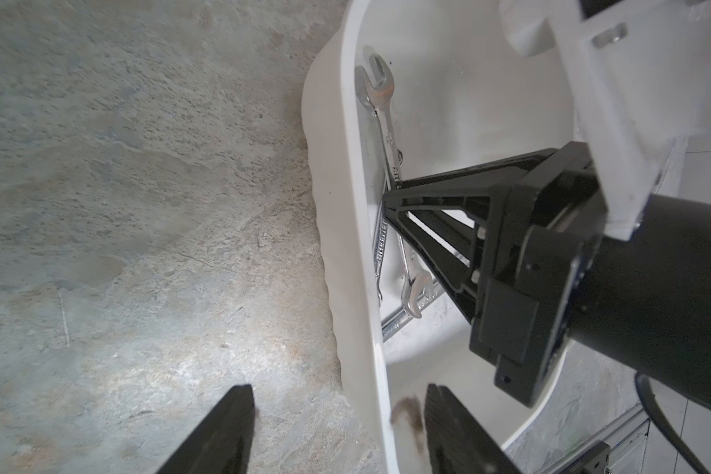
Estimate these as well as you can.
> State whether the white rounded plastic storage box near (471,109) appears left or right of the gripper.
Right.
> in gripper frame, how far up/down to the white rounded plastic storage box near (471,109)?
53 millimetres up.
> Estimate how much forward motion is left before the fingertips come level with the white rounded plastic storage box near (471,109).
Roughly 160 millimetres.
